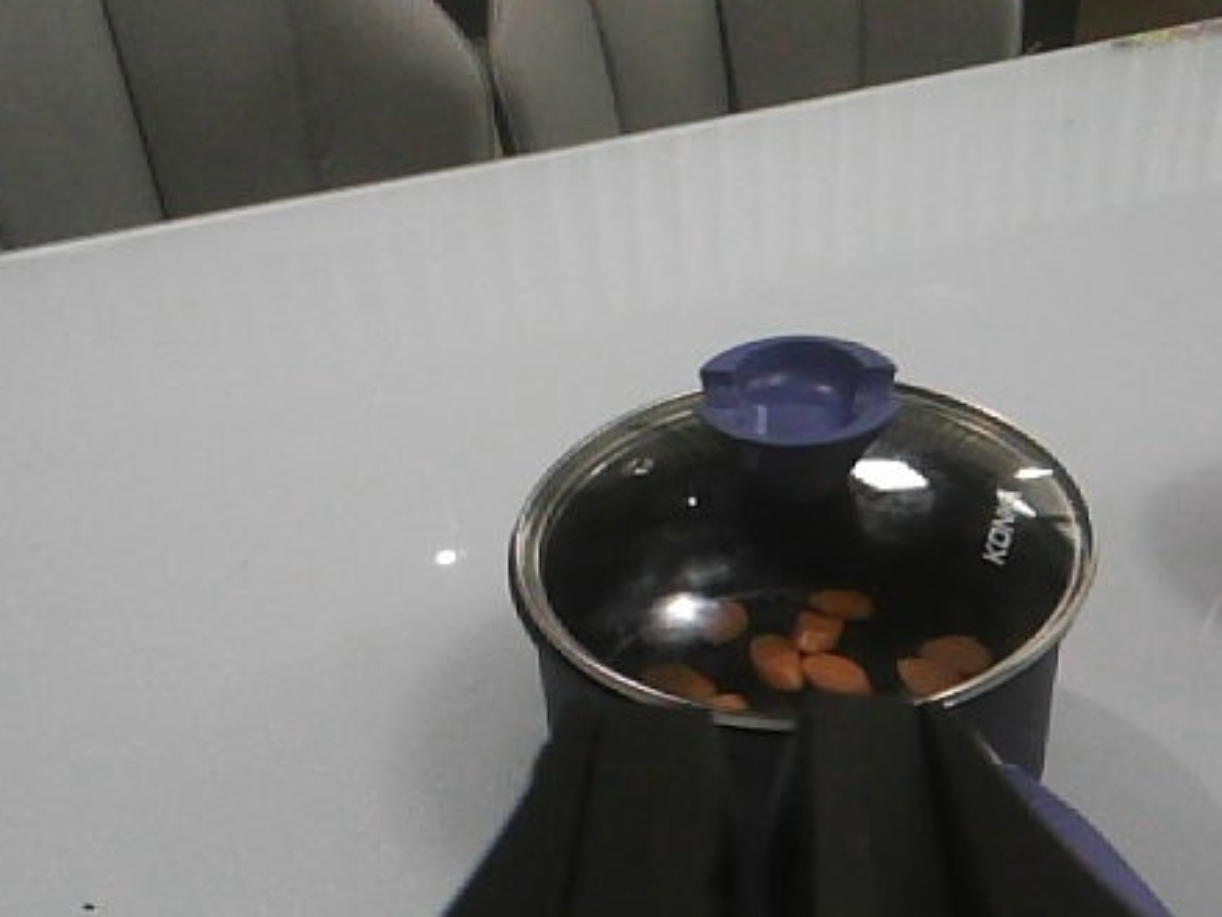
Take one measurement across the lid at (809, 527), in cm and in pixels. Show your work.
Real size ≈ 17.1 cm
Edges: (511, 571), (1077, 489)
Apparent size = √((1077 - 511)² + (571 - 489)²) = 572 px
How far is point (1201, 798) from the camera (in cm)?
43.0
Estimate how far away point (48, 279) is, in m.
0.787
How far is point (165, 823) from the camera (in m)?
0.440
